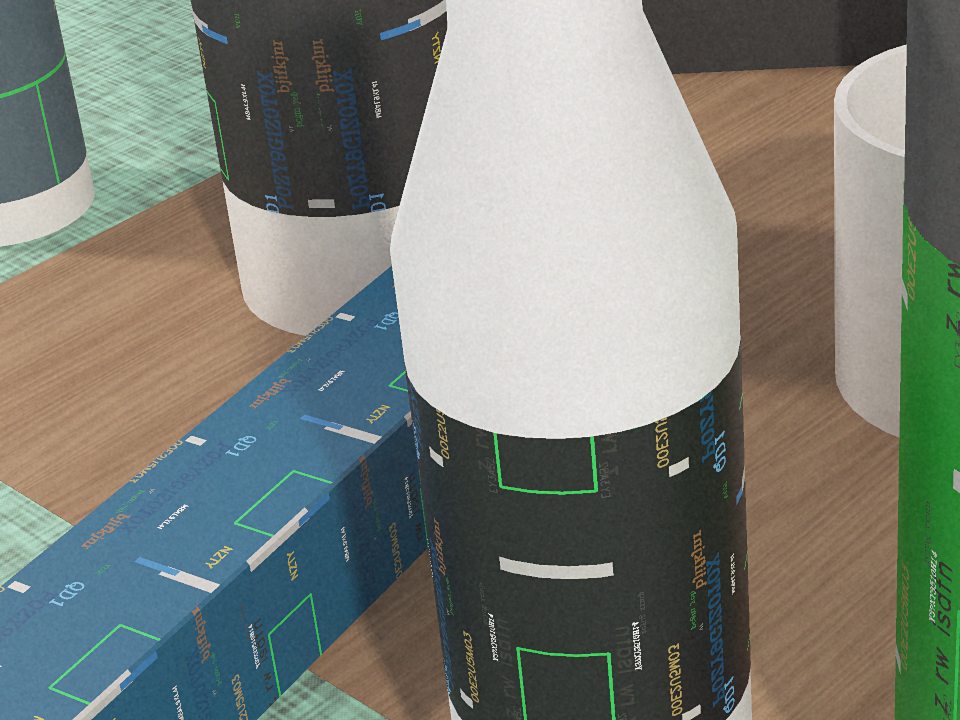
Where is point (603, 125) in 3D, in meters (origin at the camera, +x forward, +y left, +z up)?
(0.336, -0.020, 0.037)

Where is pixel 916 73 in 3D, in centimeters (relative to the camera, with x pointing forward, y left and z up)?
(31.9, -6.6, 4.3)

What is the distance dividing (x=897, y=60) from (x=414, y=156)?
23.0cm

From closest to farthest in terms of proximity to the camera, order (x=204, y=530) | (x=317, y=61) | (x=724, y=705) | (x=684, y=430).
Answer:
(x=684, y=430) → (x=724, y=705) → (x=204, y=530) → (x=317, y=61)

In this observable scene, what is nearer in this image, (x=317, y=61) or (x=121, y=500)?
(x=121, y=500)

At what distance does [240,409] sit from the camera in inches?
19.99

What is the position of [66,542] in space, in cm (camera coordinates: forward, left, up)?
(46.8, 9.1, -4.0)

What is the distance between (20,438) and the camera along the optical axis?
58.0cm

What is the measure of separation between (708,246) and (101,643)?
0.540 ft

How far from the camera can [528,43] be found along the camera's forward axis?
13.03 inches

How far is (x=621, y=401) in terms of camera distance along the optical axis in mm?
351

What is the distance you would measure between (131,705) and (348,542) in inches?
2.96

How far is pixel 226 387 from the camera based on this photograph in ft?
1.95

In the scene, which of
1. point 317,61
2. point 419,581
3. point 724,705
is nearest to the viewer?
point 724,705

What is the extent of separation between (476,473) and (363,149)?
229mm

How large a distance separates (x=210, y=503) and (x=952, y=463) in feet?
0.63

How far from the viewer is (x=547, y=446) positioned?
0.35 m

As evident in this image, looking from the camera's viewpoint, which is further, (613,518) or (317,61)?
(317,61)

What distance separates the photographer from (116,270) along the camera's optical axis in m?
0.66

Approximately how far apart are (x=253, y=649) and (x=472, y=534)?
0.11m

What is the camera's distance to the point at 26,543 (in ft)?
1.77

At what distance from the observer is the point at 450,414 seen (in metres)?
0.36
